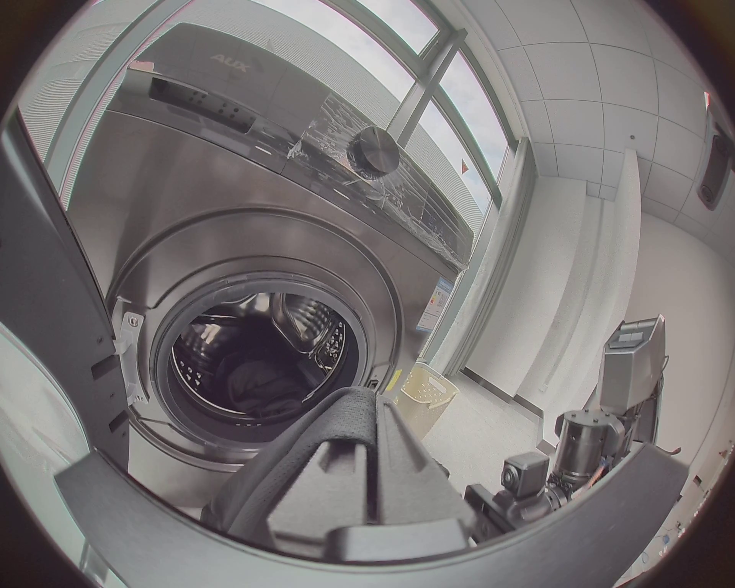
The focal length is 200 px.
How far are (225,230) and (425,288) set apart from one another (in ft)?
1.001

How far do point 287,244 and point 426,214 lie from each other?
0.655 feet

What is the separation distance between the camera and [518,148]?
5.161 ft

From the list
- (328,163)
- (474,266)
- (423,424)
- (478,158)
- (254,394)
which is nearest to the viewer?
(328,163)

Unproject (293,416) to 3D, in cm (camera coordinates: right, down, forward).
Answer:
(-14.5, 24.1, 33.8)

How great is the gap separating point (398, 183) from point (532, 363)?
96.82 inches

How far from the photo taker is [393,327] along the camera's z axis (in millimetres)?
339

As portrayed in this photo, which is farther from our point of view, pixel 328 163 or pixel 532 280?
pixel 532 280

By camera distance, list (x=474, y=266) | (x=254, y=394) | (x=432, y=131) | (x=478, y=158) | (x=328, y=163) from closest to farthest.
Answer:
(x=328, y=163) < (x=254, y=394) < (x=432, y=131) < (x=478, y=158) < (x=474, y=266)

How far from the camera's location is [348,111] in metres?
0.173

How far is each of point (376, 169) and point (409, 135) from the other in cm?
102.8

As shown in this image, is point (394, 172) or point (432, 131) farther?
point (432, 131)

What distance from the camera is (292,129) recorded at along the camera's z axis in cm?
14.6

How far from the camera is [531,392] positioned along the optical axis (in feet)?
5.669

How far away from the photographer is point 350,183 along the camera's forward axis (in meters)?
0.201

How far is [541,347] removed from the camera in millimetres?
1766

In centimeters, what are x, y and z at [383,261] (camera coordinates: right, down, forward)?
(2.2, -4.4, 27.2)

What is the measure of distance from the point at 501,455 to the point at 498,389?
1.217m

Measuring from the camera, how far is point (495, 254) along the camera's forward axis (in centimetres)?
170.2

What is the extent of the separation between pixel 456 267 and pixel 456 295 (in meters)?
1.707

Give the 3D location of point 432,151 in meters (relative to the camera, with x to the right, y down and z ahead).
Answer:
(0.445, -0.967, 1.137)

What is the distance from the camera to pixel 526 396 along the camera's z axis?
1.754 meters
